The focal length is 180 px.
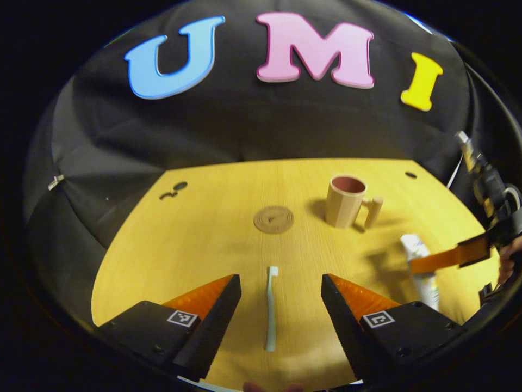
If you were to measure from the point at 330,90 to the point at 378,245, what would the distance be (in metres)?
0.492

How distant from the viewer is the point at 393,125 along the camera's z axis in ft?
1.489

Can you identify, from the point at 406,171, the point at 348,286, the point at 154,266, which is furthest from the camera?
the point at 406,171

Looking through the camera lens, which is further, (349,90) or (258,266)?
(349,90)

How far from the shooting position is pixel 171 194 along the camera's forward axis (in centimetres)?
52.9

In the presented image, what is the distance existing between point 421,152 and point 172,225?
101.0cm

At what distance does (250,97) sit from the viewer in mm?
434

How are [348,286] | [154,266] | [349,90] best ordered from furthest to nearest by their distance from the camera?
[349,90] > [154,266] > [348,286]

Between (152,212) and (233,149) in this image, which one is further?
(233,149)

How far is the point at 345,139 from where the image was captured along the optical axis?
535 mm

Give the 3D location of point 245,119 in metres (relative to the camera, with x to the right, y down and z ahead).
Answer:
(-0.057, -0.274, 0.500)

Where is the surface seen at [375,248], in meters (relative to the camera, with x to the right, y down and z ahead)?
(0.232, 0.125, 0.288)

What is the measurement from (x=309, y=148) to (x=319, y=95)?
0.232 meters

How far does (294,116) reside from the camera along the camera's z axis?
0.485 meters

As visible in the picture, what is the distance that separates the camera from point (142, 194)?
2.070ft

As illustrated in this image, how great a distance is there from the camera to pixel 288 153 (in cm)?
62.5

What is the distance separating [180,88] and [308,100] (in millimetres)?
380

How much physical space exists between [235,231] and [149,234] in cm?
24.0

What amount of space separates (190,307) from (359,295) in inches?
4.66

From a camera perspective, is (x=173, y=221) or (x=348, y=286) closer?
(x=348, y=286)

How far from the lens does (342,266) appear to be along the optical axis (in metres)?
0.272

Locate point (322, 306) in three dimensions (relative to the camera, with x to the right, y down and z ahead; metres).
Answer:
(0.095, 0.206, 0.219)

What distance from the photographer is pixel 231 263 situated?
30.6cm
